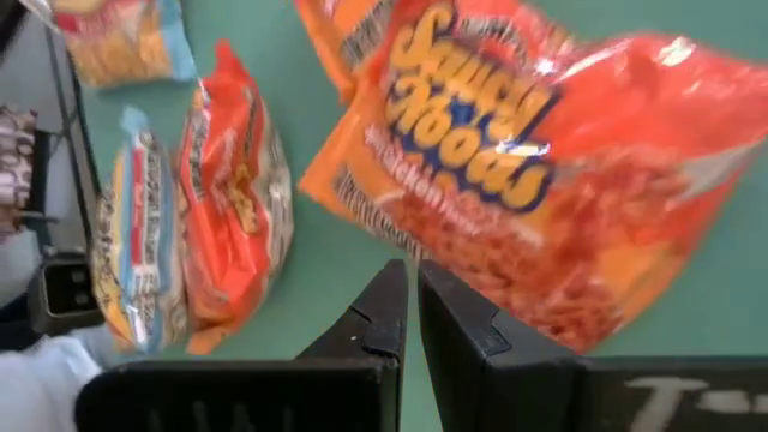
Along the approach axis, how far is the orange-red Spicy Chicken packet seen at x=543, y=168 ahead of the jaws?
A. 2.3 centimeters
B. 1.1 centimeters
A. 2.3 centimeters
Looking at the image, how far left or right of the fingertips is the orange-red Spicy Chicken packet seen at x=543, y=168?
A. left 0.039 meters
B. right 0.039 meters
B. right 0.039 meters
